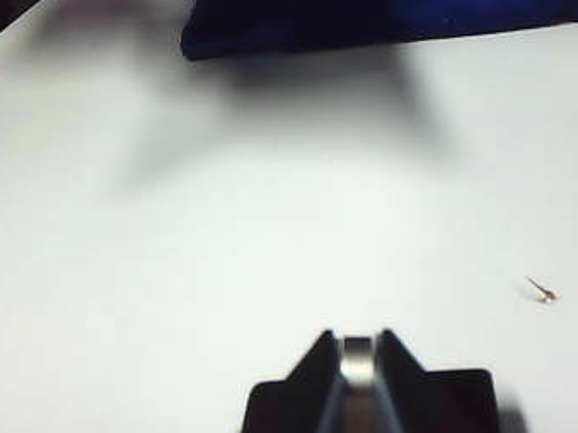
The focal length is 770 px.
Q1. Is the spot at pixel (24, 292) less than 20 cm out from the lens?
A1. No.

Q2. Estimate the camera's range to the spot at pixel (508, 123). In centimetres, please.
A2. Around 28.1 cm.

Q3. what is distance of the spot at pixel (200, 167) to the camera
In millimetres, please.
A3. Around 289 mm.

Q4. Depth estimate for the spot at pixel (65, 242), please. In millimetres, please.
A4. Around 265 mm.

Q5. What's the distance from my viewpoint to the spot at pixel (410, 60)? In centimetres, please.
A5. Around 33.7 cm.

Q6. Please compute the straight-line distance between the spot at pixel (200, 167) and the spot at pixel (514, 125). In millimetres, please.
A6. Around 117 mm.

